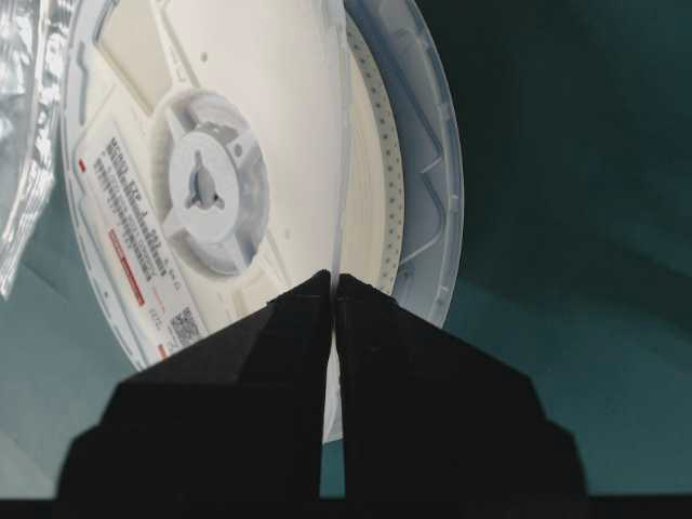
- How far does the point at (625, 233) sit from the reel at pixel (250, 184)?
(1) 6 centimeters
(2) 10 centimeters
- 2
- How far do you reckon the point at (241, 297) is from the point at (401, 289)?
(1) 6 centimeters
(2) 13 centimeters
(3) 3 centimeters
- 1
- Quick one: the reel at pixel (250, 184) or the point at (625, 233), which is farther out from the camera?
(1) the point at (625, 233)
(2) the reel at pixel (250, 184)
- 2
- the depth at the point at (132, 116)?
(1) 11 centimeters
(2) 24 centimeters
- 2
